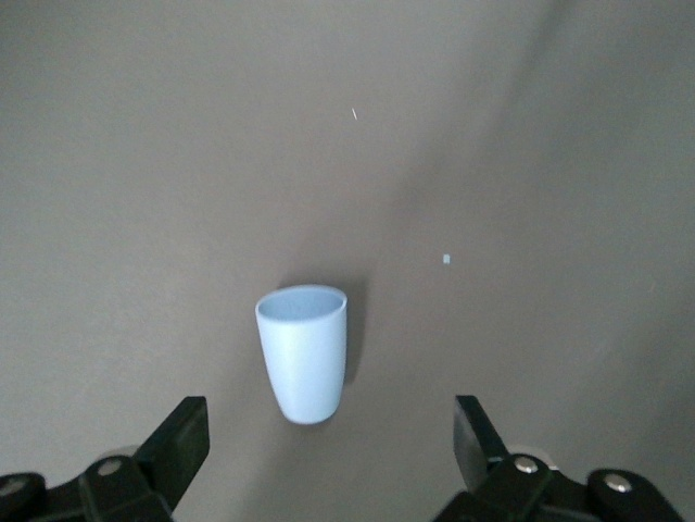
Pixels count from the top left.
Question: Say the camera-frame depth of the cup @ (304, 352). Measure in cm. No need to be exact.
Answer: 35cm

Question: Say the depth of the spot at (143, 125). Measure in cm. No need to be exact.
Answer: 36cm

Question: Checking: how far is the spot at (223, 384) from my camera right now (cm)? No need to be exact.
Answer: 41cm

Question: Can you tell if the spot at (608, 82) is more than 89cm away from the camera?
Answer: no

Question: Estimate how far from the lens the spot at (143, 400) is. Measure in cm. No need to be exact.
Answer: 41cm

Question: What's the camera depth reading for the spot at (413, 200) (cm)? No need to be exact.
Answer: 39cm

